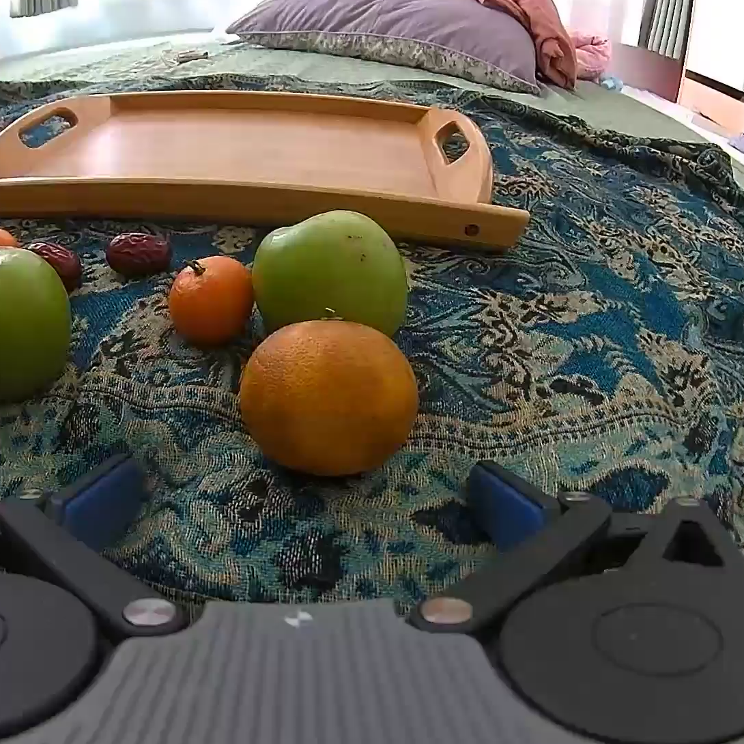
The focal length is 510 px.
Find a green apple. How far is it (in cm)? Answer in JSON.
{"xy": [330, 272], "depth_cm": 16.4}
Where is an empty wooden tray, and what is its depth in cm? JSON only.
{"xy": [237, 154], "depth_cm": 34.3}
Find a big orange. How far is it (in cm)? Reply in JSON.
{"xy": [328, 396], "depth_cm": 12.4}
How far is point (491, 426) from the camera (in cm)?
15.9
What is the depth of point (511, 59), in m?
0.771
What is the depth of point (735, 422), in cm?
15.5
